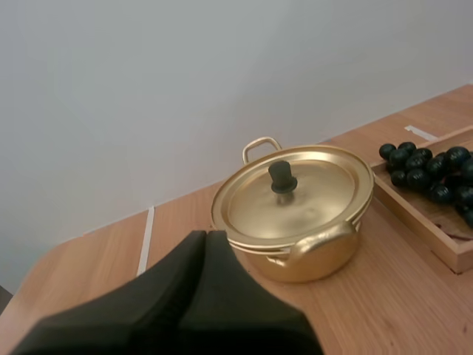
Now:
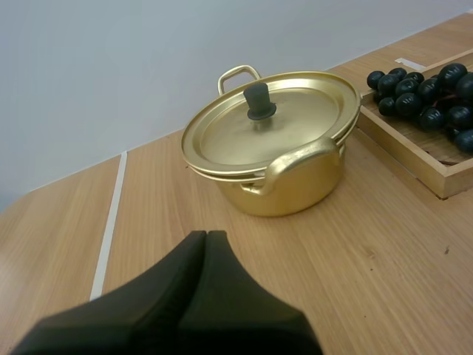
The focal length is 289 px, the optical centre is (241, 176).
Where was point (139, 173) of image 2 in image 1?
[166, 230]
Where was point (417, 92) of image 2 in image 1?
[425, 168]
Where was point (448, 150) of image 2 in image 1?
[459, 224]
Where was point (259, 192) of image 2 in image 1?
[284, 264]
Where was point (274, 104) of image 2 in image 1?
[295, 178]
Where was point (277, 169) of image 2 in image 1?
[302, 249]
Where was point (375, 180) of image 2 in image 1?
[390, 250]
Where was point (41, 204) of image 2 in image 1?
[73, 256]
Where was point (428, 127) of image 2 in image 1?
[438, 202]
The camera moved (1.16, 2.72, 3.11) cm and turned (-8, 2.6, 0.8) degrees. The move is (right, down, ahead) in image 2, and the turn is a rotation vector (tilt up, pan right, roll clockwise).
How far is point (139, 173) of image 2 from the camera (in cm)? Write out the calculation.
In image 1: (166, 230)
Lens distortion: small
Without the rotation = (166, 230) rotated by (8, -2.6, -0.8) degrees = (154, 191)
Shift in y = 191 − 173 = 18 px
Pixels from centre = 191 − 176 = 15 px
Depth = (focal length × move down − pixels from centre × move ahead) / shift = (289 × 2.72 − 15 × 3.11) / 18 = (786.08 − 46.65) / 18 = 739.43 / 18 = 41.1 cm
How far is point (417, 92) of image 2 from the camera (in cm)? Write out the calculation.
In image 1: (425, 168)
Lens distortion: small
Without the rotation = (425, 168) rotated by (8, -2.6, -0.8) degrees = (409, 126)
Shift in y = 126 − 92 = 34 px
Pixels from centre = 126 − 176 = -50 px
Depth = (focal length × move down − pixels from centre × move ahead) / shift = (289 × 2.72 − (-50) × 3.11) / 34 = (786.08 − (-155.5)) / 34 = 941.58 / 34 = 27.7 cm
